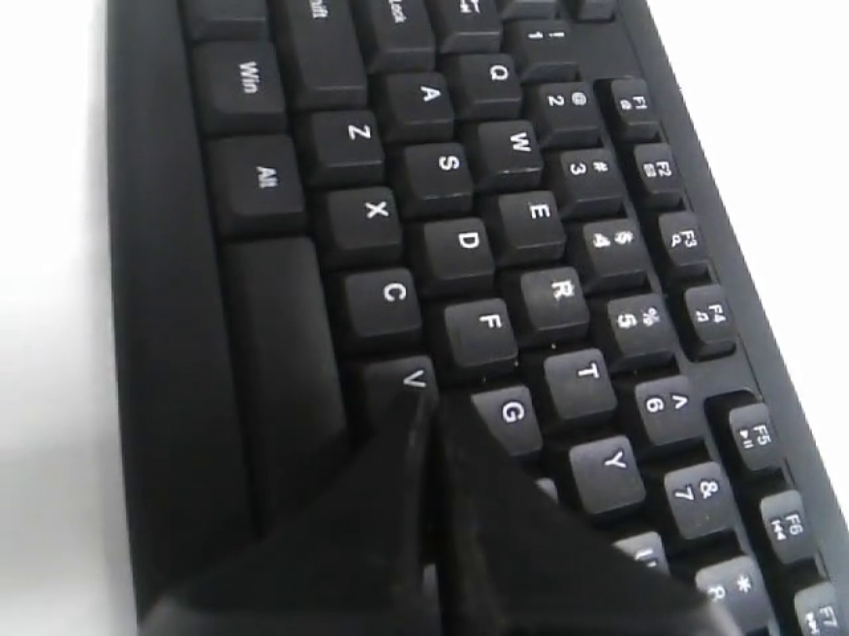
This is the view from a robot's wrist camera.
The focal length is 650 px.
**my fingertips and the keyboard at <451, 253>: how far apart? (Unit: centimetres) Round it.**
about 5 centimetres

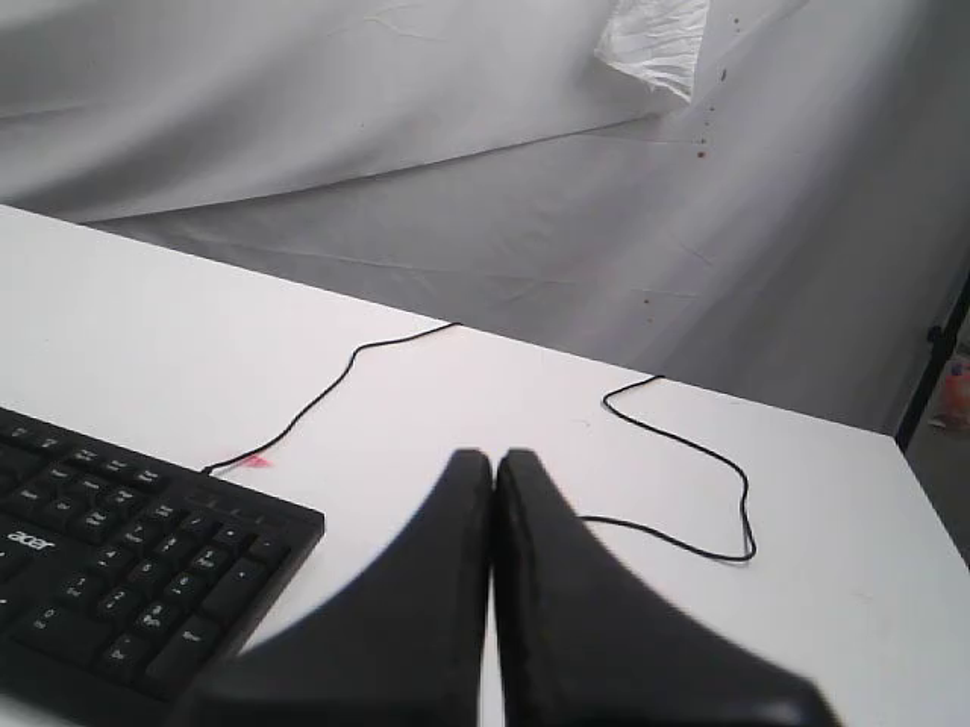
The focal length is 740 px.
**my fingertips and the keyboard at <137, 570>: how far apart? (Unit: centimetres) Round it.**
about 28 centimetres

